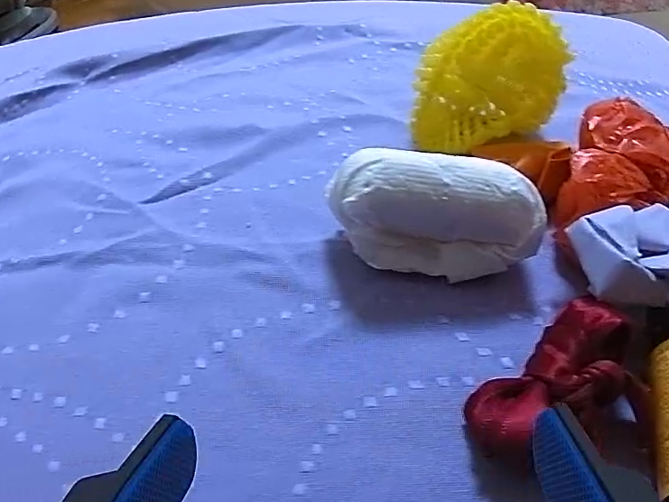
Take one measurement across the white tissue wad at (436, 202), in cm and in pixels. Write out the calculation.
Real size ≈ 3.9 cm
Endpoints: (429, 275), (442, 154)
Apparent size = √((442 − 429)² + (275 − 154)²) = 122 px
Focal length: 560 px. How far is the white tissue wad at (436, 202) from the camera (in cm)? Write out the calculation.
Depth = focal length × real size ÷ apparent size = 560 × 3.9 ÷ 122 = 17.9 cm
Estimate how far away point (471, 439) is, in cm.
14.2
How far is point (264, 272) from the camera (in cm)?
18.5
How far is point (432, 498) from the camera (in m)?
0.131
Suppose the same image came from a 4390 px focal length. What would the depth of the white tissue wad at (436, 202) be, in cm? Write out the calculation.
Depth = focal length × real size ÷ apparent size = 4390 × 3.9 ÷ 122 = 140.3 cm
